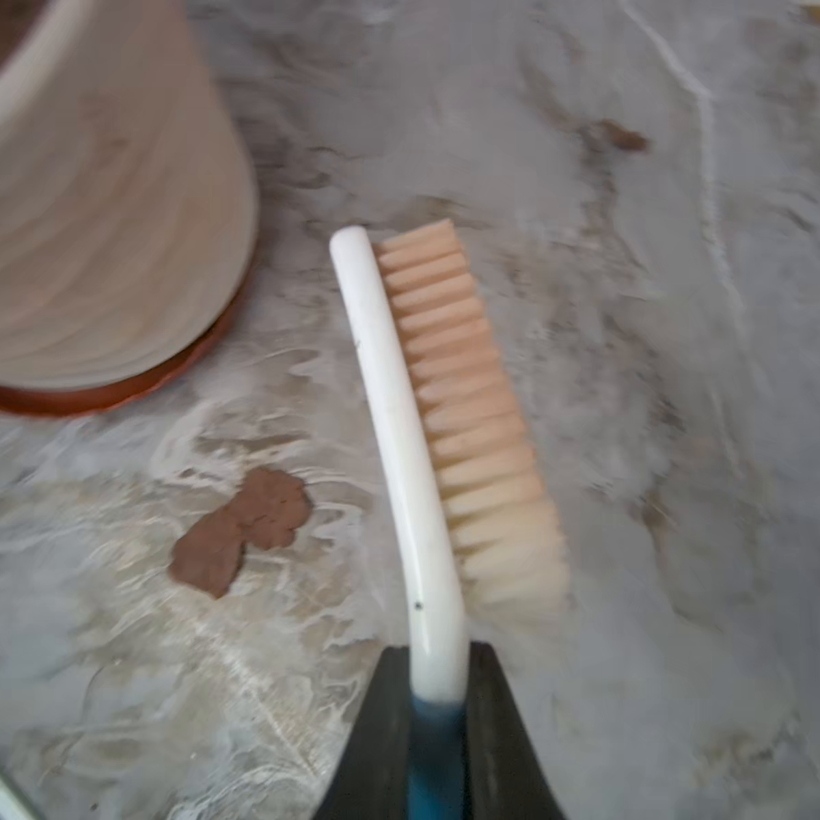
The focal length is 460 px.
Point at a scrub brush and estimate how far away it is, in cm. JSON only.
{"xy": [451, 388], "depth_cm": 9.3}
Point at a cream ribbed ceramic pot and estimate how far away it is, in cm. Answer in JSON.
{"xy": [36, 251], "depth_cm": 15.2}
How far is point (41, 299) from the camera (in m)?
0.166
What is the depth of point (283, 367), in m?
0.285
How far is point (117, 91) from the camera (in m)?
0.142
